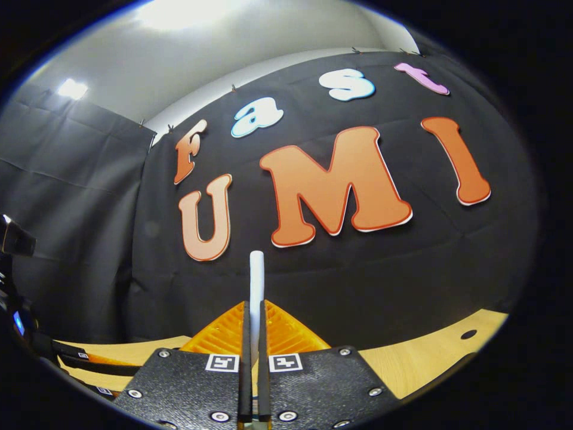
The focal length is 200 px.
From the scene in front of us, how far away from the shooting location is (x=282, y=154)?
56.7 centimetres

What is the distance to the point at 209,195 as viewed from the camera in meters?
0.673

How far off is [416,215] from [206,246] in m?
0.660

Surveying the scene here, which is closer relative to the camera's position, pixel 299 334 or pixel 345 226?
pixel 299 334

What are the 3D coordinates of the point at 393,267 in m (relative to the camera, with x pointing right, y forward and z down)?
(0.261, 0.388, 0.134)

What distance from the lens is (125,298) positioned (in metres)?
0.583

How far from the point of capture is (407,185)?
1.326 feet

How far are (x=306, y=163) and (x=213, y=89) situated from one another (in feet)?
3.723

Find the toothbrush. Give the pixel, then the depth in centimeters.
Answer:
(256, 280), 14.1 centimeters

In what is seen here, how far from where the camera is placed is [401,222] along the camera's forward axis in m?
0.399

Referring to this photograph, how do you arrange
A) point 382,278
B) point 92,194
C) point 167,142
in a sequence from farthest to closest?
1. point 167,142
2. point 92,194
3. point 382,278

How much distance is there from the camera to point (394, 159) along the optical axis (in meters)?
0.425

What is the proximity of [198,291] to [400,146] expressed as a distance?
83.0 cm

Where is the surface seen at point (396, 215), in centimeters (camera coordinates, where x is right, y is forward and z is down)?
(26.7, 40.7, 0.0)

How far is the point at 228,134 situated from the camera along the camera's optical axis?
0.709 metres

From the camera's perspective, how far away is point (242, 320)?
0.351 ft

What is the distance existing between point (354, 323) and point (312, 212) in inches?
13.81

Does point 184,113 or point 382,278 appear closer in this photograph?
point 382,278
